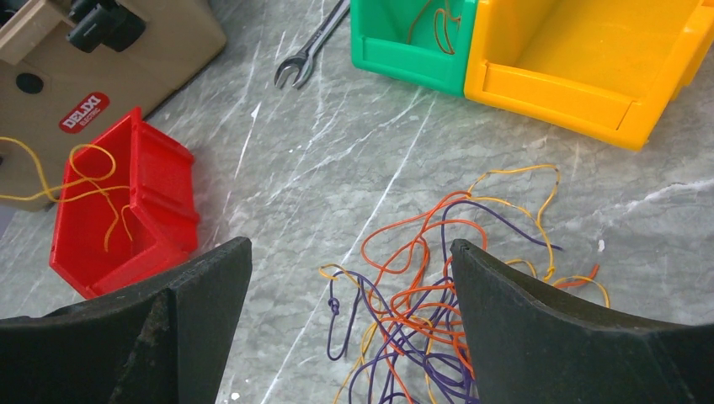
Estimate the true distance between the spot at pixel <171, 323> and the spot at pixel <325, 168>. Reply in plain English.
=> Between the spot at pixel <171, 323> and the spot at pixel <325, 168>, the distance is 27 cm.
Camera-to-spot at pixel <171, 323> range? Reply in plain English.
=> From the look of it, the spot at pixel <171, 323> is 9 cm from the camera.
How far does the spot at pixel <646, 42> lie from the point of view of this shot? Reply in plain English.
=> From the lens, the spot at pixel <646, 42> is about 26 cm away.
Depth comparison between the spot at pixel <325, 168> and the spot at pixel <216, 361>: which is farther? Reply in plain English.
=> Of the spot at pixel <325, 168> and the spot at pixel <216, 361>, the one sitting further away is the spot at pixel <325, 168>.
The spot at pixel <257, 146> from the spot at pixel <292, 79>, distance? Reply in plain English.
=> The distance of the spot at pixel <257, 146> from the spot at pixel <292, 79> is about 9 cm.
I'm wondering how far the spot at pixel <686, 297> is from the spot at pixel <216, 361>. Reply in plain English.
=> Straight-line distance, the spot at pixel <216, 361> to the spot at pixel <686, 297>: 24 cm.
